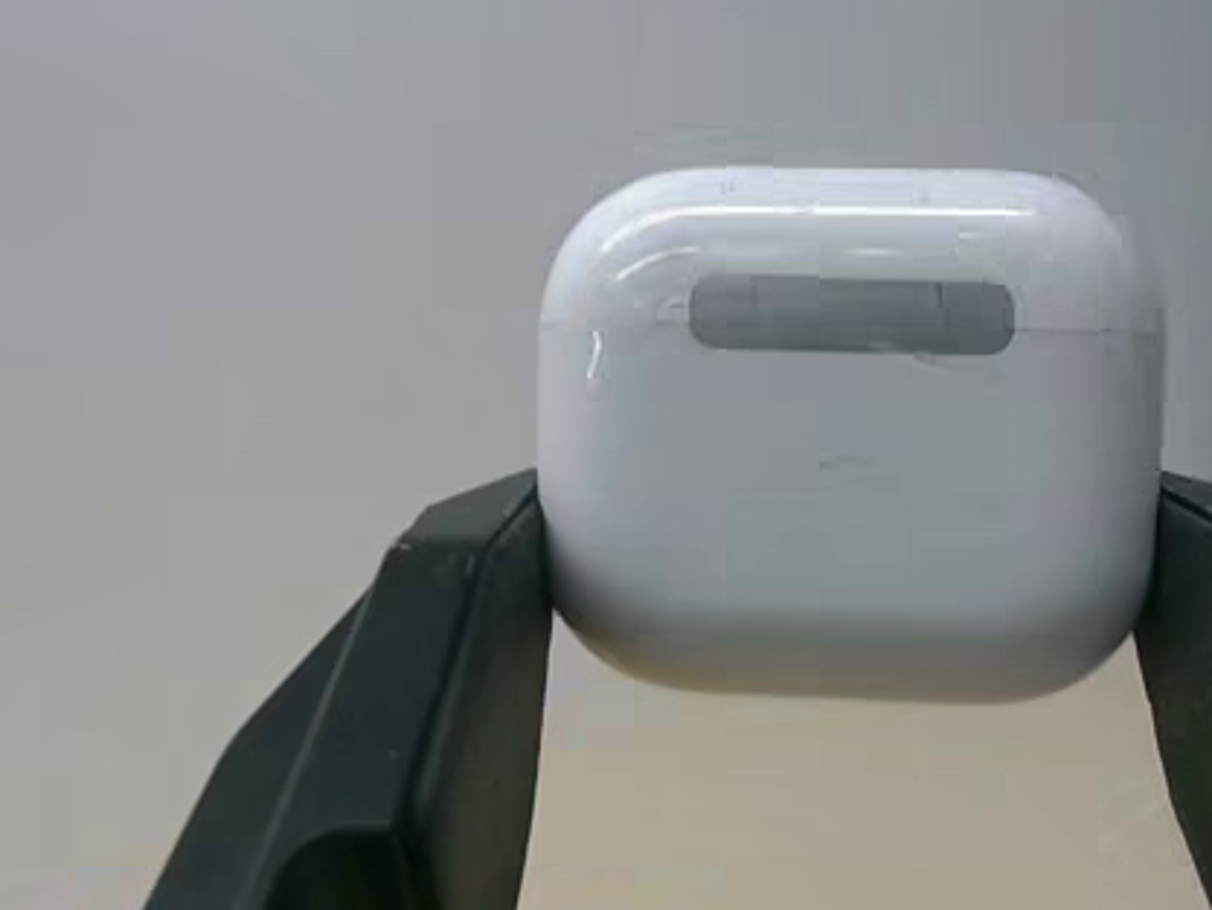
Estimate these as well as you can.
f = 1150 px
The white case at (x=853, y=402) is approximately 48 millimeters in width.
